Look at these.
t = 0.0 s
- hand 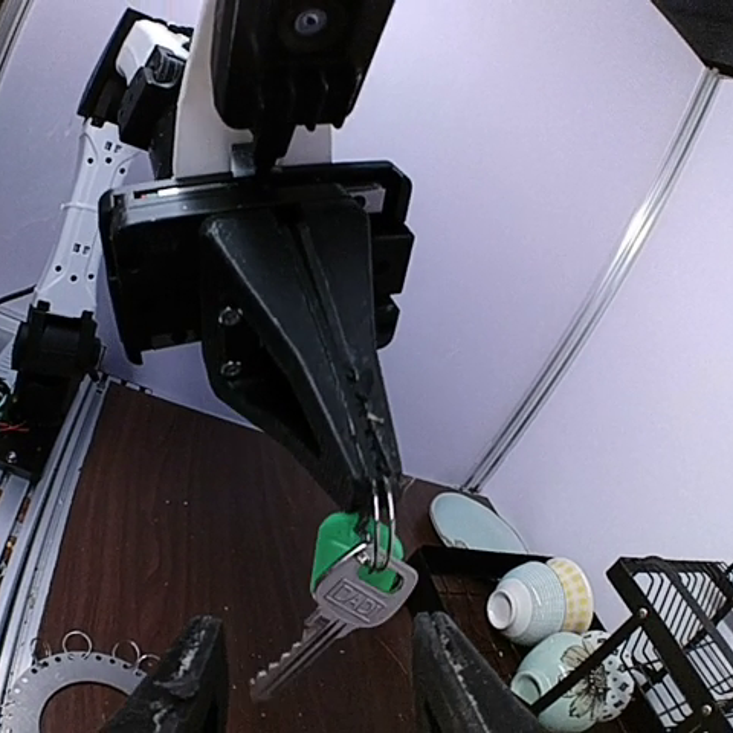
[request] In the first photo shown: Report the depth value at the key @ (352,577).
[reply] Approximately 11.0 centimetres.
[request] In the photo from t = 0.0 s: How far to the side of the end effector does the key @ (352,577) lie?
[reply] 0.8 centimetres to the right to line up with the key @ (352,577).
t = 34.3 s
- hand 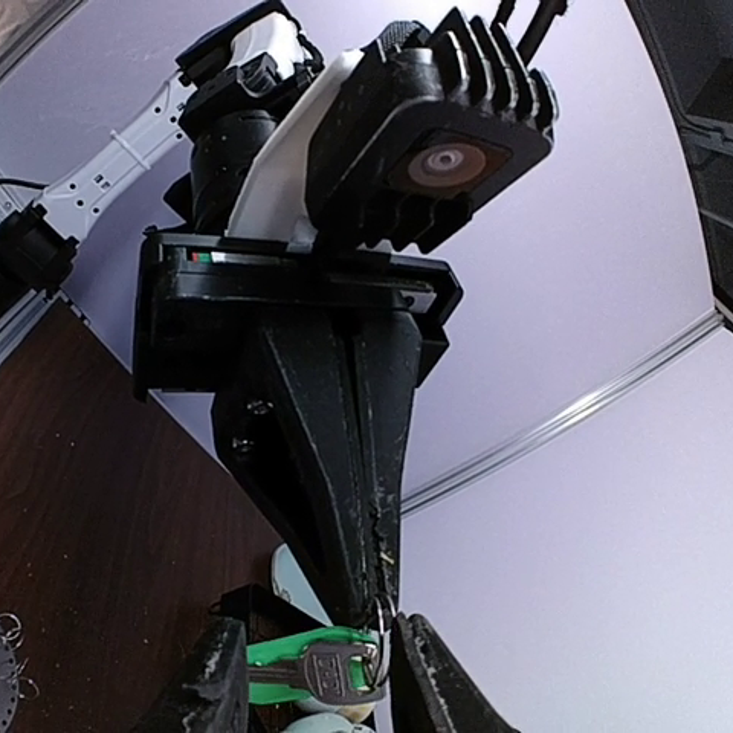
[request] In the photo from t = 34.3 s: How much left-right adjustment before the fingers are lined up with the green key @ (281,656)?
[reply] Roughly 0.9 centimetres to the left.
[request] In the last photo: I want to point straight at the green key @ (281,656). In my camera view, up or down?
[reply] The gripper should go down.
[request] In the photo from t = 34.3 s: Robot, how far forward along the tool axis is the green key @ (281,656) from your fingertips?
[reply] Approx. 1.2 centimetres.
